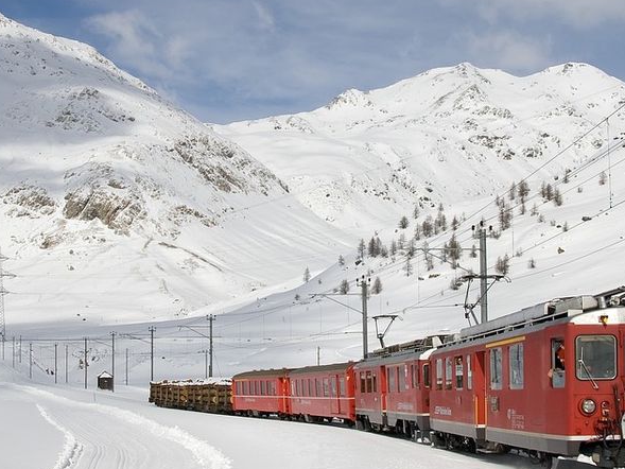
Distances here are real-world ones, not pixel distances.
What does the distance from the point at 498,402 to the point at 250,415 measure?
128 feet

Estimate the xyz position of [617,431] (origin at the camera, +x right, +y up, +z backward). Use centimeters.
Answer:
(575, -372, -1816)

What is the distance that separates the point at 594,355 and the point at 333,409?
25771 millimetres

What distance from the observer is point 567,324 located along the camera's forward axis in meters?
18.7

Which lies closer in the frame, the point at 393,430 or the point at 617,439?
the point at 617,439

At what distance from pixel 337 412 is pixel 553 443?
24.5 m

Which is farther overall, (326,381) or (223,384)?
(223,384)

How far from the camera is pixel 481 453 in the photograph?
2703cm

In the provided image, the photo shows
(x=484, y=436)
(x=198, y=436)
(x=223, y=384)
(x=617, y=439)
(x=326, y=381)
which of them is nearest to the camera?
(x=617, y=439)

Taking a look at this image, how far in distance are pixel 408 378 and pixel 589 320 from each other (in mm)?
14153

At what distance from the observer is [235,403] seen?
5863 centimetres

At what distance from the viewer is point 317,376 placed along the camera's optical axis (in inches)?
1807

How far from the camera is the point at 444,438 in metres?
29.1

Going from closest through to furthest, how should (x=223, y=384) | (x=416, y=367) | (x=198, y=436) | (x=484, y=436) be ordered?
(x=484, y=436)
(x=416, y=367)
(x=198, y=436)
(x=223, y=384)

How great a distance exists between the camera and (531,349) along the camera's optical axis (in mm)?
20177

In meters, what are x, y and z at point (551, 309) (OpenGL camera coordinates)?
(4.92, -1.54, -19.76)

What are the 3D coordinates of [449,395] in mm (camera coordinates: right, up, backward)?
(3865, -4541, -27083)

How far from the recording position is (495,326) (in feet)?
76.6

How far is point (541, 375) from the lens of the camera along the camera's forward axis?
19463mm

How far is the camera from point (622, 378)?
1848 cm

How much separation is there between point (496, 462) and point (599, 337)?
705 cm

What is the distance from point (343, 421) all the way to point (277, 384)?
786 cm
